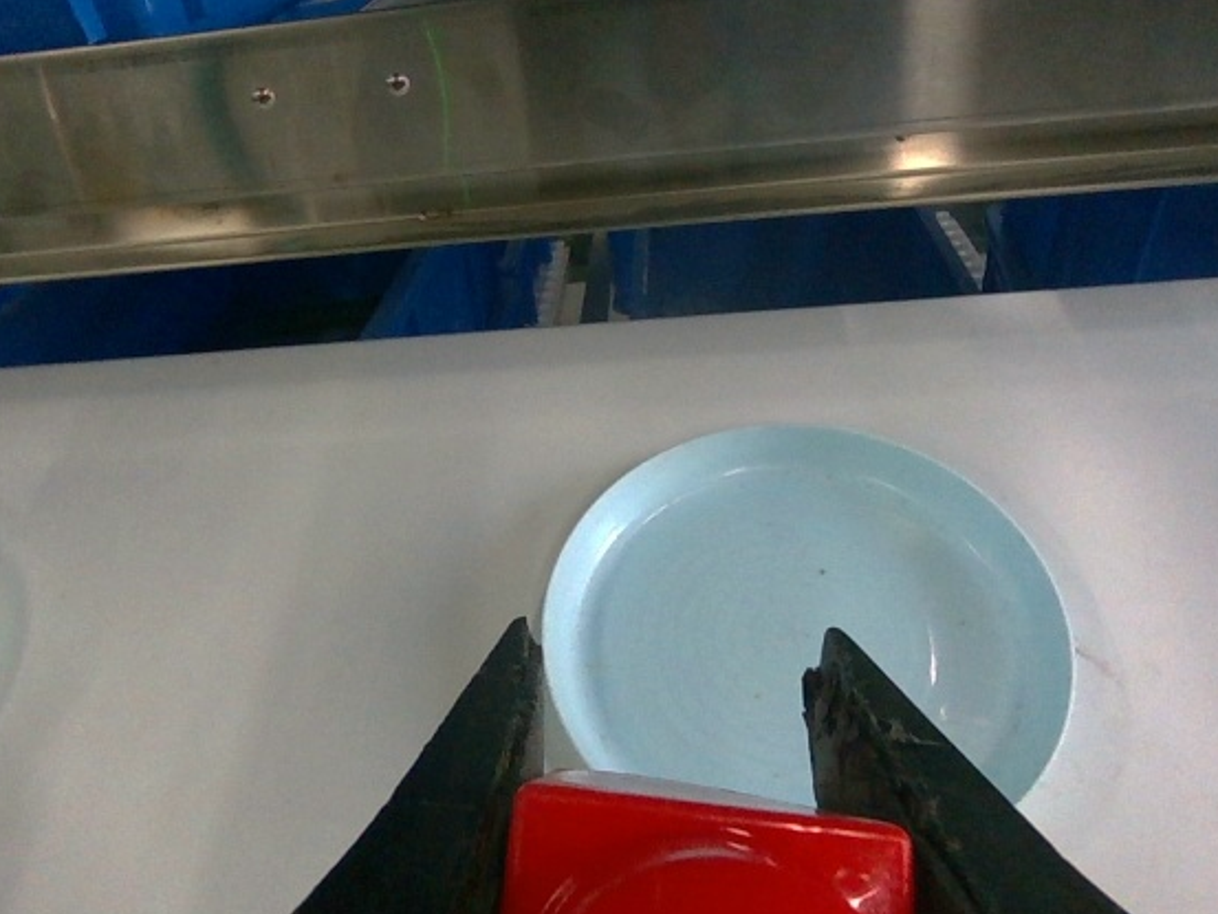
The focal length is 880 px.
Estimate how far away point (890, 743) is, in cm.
7.8
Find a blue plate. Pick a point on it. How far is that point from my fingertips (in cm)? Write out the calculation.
Where the fingertips would meet: pixel (671, 650), depth ~ 10.1 cm
Blue plate: pixel (811, 611), depth ~ 33.5 cm
Forward = object depth - fingertip depth = 33.5 - 10.1 = 23.4 cm
Right of the fingertips ~ 7.4 cm
Down from the fingertips ~ 3.8 cm
Total distance = sqrt(forward**2 + right**2 + down**2) = sqrt(23.4**2 + 7.4**2 + 3.8**2) = 24.8 cm
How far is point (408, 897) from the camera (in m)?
0.061
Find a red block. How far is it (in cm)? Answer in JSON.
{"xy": [705, 877], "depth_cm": 6.4}
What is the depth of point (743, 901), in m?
0.063
